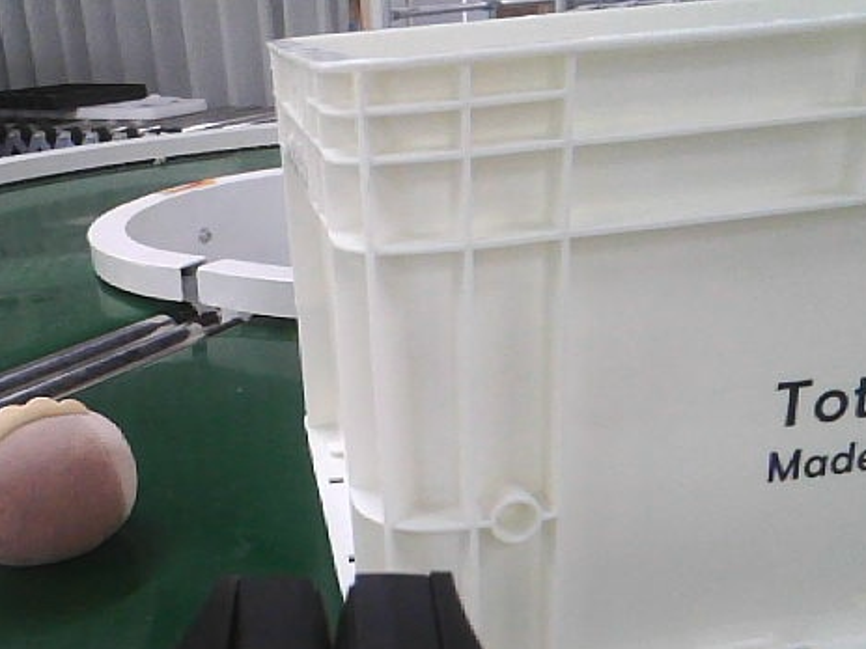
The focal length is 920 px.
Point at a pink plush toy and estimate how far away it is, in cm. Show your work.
Pixel: (38, 483)
Opposite edges: (11, 408), (56, 560)
Size in the image = sqrt((56 - 11)^2 + (560 - 408)^2) = 159 px
Real size: about 7.2 cm
Depth = focal length * real size / size in the image = 920 * 7.2 / 159 = 41.7 cm
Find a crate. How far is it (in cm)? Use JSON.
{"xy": [588, 235], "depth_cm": 24.5}
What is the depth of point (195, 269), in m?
0.81
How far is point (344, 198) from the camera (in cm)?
25.8
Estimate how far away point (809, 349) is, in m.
0.27
